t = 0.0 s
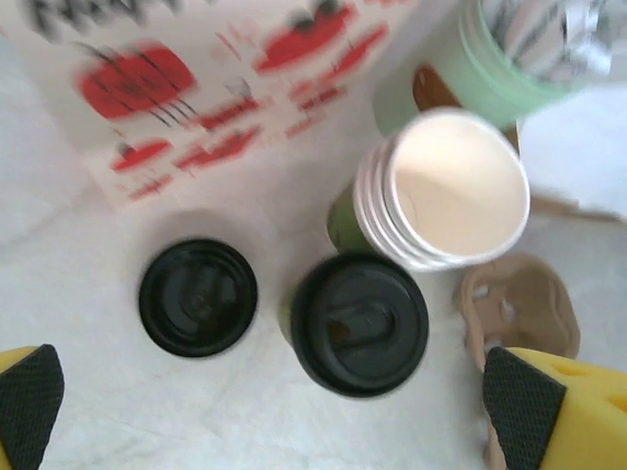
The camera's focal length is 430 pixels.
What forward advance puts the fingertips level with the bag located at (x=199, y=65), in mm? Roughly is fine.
134

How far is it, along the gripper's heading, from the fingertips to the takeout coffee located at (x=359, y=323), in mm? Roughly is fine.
131

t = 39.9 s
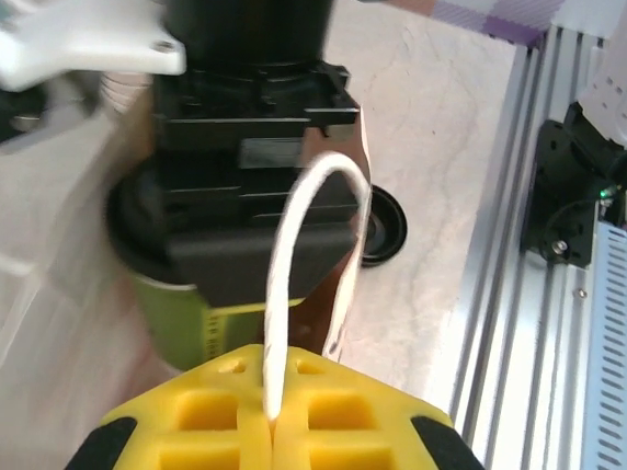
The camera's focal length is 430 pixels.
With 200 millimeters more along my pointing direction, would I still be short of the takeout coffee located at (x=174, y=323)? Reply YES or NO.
NO

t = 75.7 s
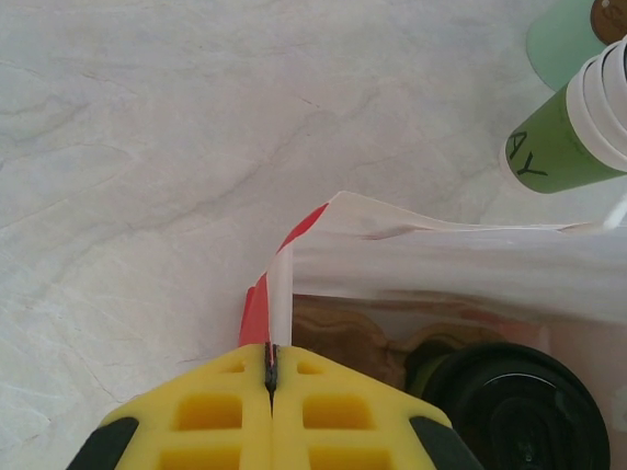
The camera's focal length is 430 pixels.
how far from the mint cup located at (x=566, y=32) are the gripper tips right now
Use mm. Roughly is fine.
438

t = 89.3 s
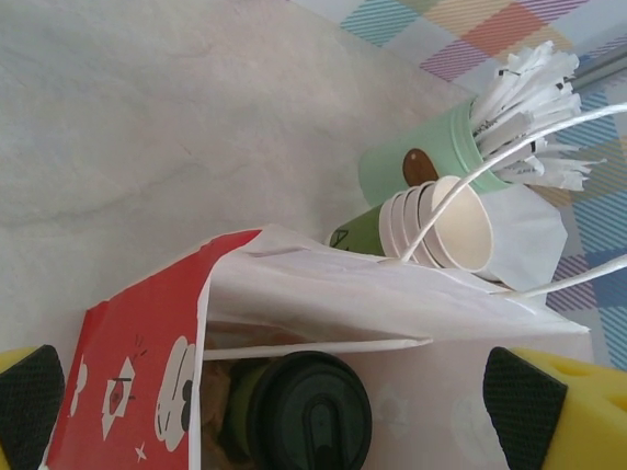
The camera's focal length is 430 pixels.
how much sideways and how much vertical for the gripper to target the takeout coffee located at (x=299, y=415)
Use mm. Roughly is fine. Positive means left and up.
[-17, -159]

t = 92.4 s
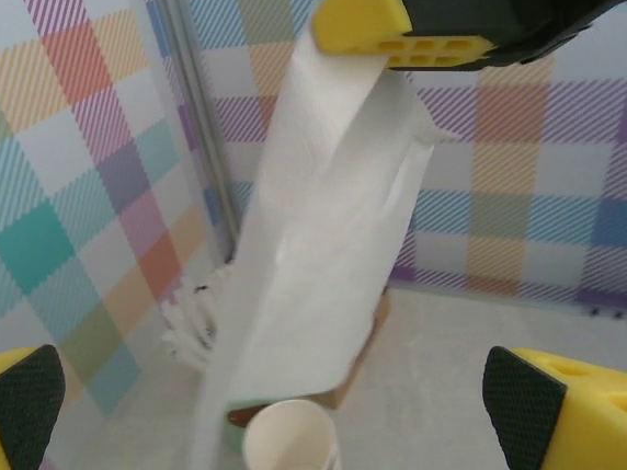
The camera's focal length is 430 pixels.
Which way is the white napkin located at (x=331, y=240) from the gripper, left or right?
right

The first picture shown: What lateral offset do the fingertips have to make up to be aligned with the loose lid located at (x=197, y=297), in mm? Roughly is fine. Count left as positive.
57

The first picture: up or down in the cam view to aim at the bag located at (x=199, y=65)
up

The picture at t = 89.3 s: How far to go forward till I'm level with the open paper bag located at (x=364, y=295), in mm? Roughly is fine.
117

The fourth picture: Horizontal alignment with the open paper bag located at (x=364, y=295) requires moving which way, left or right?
right

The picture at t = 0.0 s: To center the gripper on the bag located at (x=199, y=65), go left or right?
left

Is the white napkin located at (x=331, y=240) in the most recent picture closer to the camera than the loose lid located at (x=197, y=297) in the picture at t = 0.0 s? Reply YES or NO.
YES

